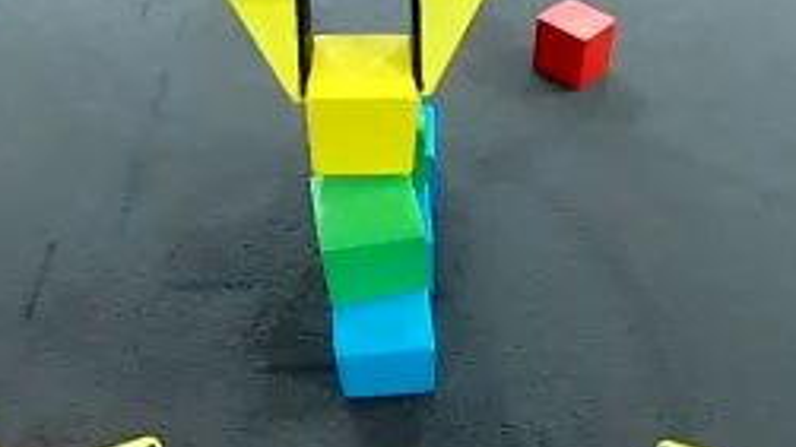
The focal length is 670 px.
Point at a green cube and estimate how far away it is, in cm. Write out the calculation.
Location: (369, 217)
Edge pixels: (363, 178), (381, 297)
Span in the image = √((381 − 363)² + (297 − 178)²) = 120 px
Real span ≈ 3.7 cm
Depth = focal length × real span / span in the image = 670 × 3.7 / 120 = 20.7 cm
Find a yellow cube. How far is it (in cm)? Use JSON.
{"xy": [356, 96], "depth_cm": 18.0}
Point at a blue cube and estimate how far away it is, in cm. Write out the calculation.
Location: (385, 343)
Edge pixels: (338, 353), (432, 342)
Span in the image = √((432 − 338)² + (353 − 342)²) = 95 px
Real span ≈ 2.9 cm
Depth = focal length × real span / span in the image = 670 × 2.9 / 95 = 20.5 cm
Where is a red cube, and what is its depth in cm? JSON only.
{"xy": [575, 36], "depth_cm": 30.7}
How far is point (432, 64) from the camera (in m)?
0.181
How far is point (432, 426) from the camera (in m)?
0.212
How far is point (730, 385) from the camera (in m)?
0.215
